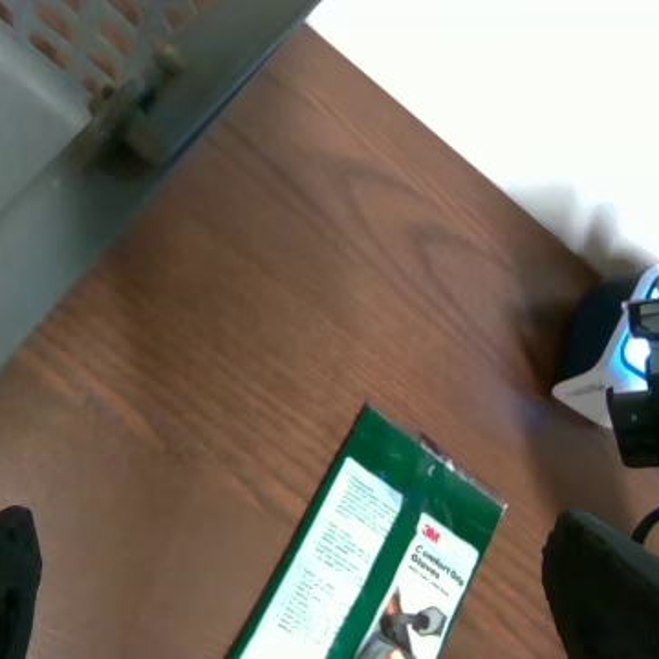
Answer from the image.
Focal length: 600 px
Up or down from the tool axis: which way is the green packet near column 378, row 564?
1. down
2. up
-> 1.
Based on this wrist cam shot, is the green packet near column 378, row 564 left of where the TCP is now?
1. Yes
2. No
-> 2.
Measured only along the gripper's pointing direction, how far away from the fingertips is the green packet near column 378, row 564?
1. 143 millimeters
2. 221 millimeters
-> 2.
